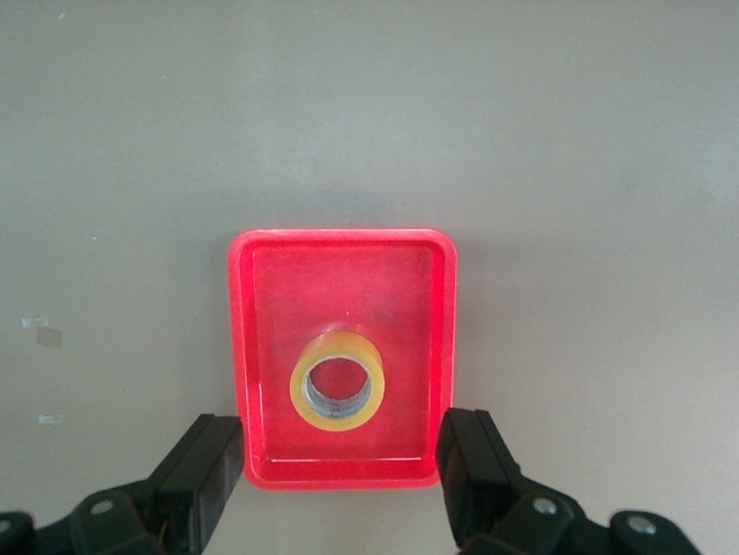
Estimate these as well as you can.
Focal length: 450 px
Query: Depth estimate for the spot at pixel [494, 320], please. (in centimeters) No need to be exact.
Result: 56 centimeters, roughly.
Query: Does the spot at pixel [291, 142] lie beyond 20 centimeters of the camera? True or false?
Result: True
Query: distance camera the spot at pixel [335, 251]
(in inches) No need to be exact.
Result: The depth is 21 inches.
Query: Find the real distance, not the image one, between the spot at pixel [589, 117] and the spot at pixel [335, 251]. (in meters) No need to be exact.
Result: 0.34 meters or so.
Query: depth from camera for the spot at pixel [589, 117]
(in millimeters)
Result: About 518 millimeters from the camera.
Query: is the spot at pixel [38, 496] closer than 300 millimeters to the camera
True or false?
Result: False
